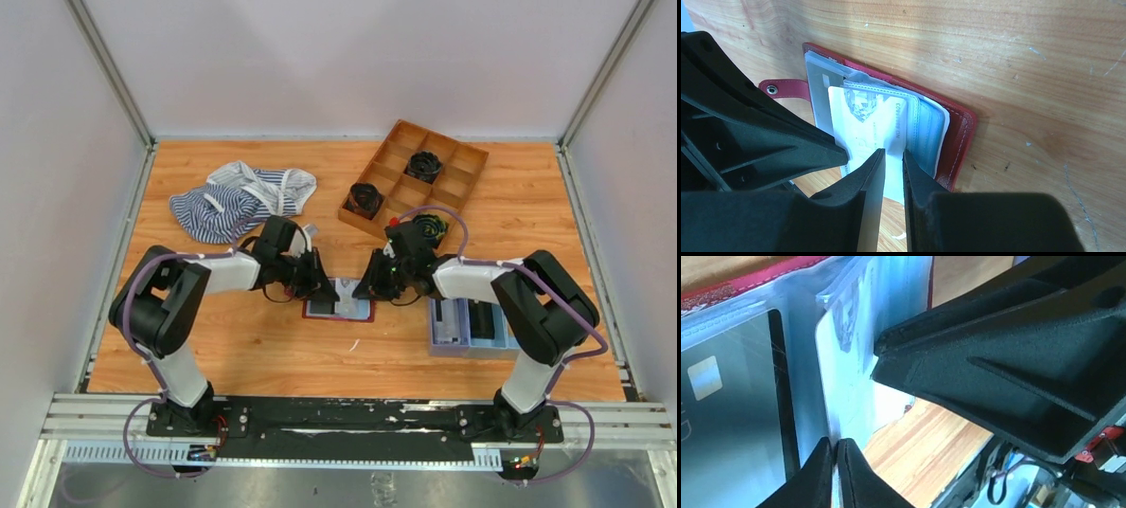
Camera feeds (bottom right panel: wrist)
Who is nearer to the camera, the dark VIP card near <695, 409> or the spot at pixel <1049, 262>?
A) the spot at pixel <1049, 262> B) the dark VIP card near <695, 409>
B) the dark VIP card near <695, 409>

How much distance separates the camera from the spot at pixel <686, 449>? A rough figure will do.
4 in

Please tell me the depth of the spot at pixel <900, 367> as seen from the camera.
A) 9 in B) 4 in C) 3 in D) 6 in
D) 6 in

Need depth of the spot at pixel <882, 501> from the camera.
A) 3 in B) 2 in C) 6 in
A) 3 in

For this image, determine the depth of the spot at pixel <1048, 270>.
A) 6 in B) 3 in C) 13 in D) 28 in
A) 6 in

